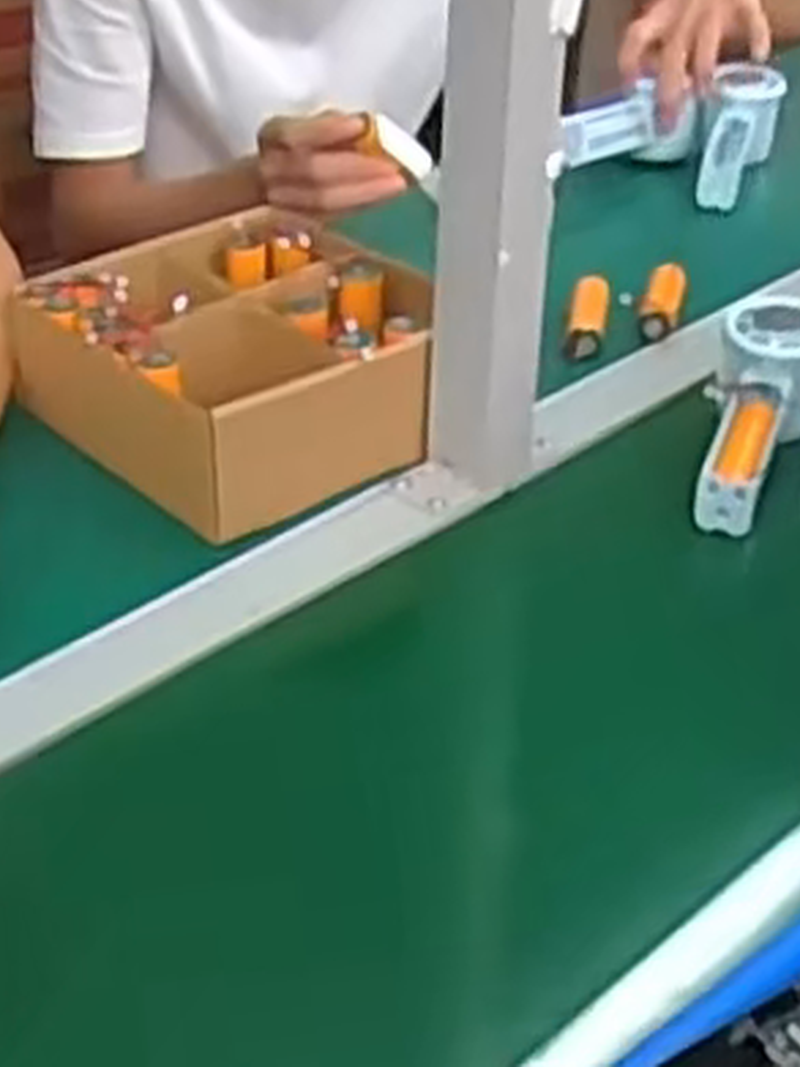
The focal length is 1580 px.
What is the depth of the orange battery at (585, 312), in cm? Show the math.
Endpoints: (596, 274), (578, 362)
Real size ≈ 5.3 cm
Size in the image = √((596 − 578)² + (362 − 274)²) = 90 px
Depth = focal length × real size / size in the image = 1580 × 5.3 / 90 = 93.0 cm
